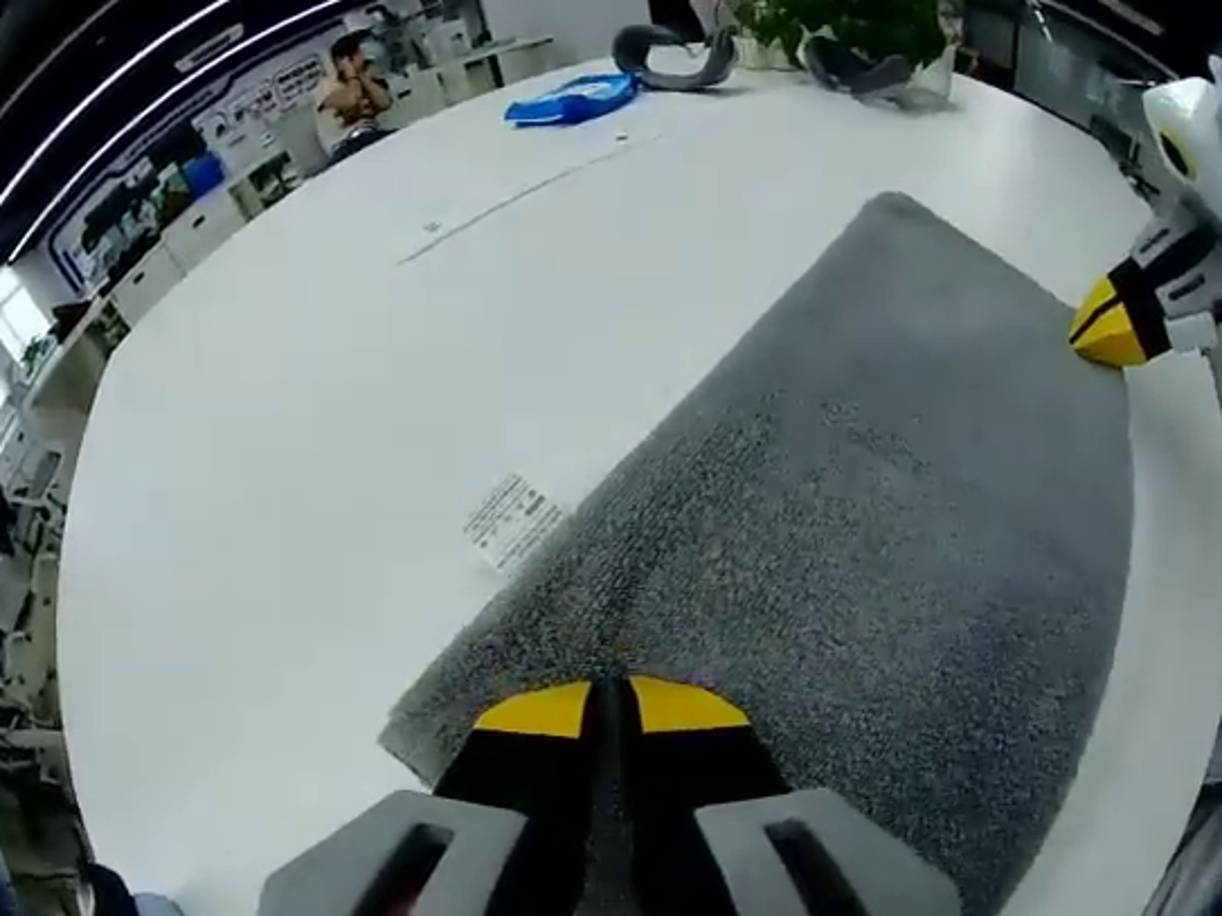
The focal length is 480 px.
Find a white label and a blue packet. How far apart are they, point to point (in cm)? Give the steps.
White label: pixel (507, 525), depth ≈ 14.3 cm
Blue packet: pixel (592, 95), depth ≈ 44.5 cm
Offset across the image ≈ 45.9 cm
Depth offset = 44.5 − 14.3 = 30.2 cm
Distance = √(offset across the image² + depth offset²) = √(45.9² + 30.2²) = 54.9 cm
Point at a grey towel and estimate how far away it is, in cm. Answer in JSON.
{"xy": [867, 536], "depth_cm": 12.3}
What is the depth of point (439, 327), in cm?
23.4
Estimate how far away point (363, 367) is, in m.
0.226
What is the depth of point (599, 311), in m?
0.221
